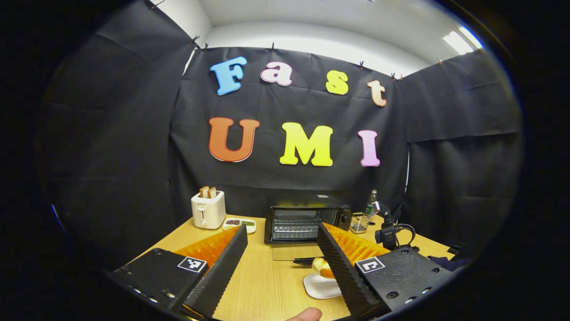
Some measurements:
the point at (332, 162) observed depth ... 96.1cm
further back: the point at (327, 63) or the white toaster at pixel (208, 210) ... The point at (327, 63)
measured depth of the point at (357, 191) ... 96.6cm
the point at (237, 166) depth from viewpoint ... 88.3cm
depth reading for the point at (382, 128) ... 100.2cm
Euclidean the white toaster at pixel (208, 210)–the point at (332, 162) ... 75.3cm
